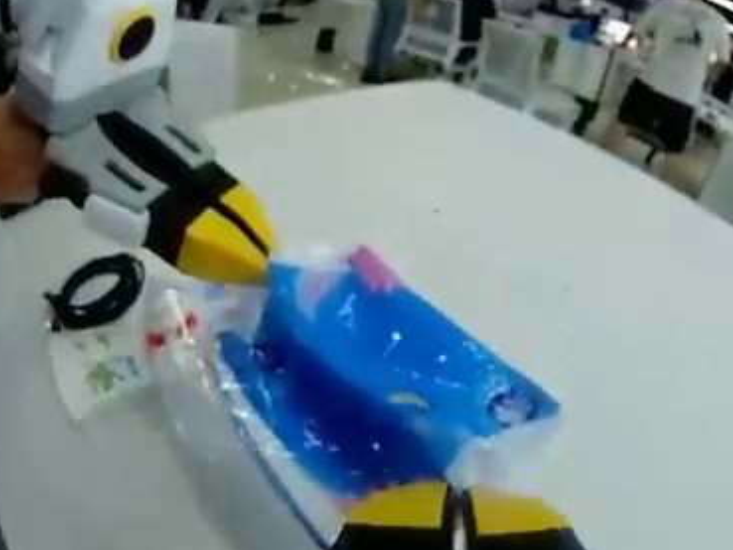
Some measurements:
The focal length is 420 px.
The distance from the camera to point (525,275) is 0.453m.
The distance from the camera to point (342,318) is 0.192m.
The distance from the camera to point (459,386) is 0.158m.
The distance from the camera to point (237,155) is 0.641m.
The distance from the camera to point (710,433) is 0.281m.
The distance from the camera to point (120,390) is 0.276m.
